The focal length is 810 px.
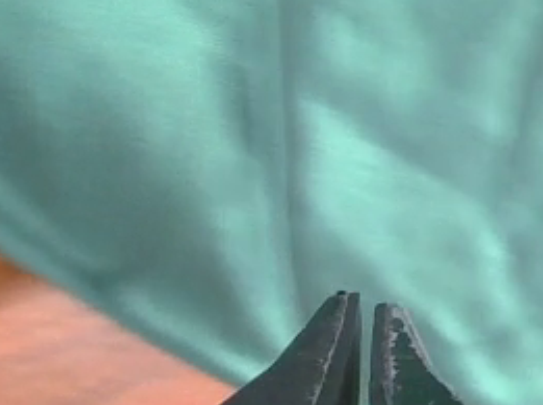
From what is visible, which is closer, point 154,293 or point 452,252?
point 154,293

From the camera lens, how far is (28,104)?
6.36 inches

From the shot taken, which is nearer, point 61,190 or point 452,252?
point 61,190

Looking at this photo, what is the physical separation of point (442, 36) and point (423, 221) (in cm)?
4.8

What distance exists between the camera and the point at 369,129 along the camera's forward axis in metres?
0.194

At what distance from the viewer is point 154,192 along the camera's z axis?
0.177 metres

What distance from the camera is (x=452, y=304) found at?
0.731 feet

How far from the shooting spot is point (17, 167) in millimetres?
165

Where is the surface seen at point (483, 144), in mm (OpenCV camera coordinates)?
(56, -15, 210)

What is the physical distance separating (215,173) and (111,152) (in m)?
0.023

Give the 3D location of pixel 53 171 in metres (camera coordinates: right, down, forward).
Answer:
(-0.042, -0.006, 0.167)

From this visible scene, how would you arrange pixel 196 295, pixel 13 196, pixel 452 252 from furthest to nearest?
1. pixel 452 252
2. pixel 196 295
3. pixel 13 196

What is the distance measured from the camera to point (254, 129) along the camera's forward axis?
18.1cm

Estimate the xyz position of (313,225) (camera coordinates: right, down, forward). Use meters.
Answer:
(0.010, 0.005, 0.195)

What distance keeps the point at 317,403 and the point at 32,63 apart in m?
0.095

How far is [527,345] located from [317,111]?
109 millimetres

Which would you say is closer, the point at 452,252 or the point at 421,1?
the point at 421,1

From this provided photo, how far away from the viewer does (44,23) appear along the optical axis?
158 mm

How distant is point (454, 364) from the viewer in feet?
0.755

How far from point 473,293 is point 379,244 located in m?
0.039

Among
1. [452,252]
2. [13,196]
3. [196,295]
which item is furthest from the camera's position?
[452,252]

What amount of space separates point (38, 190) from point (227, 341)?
5.7 centimetres

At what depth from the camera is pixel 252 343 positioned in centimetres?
19.8
